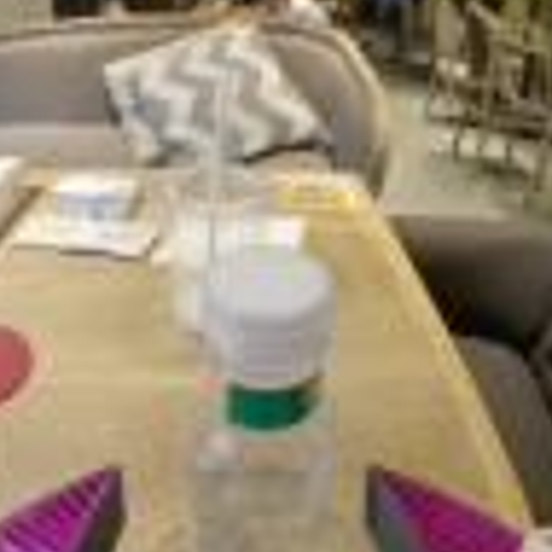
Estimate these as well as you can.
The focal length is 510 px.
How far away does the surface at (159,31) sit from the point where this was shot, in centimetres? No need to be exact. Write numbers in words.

One hundred forty-two centimetres

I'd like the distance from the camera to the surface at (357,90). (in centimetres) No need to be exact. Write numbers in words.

One hundred eighteen centimetres

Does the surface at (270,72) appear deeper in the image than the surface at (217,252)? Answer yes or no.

Yes

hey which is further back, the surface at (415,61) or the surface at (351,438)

The surface at (415,61)

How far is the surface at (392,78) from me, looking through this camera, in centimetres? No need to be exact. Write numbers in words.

Five hundred twenty-two centimetres

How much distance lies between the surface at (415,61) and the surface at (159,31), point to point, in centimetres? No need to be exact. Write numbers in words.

Four hundred eighty-four centimetres

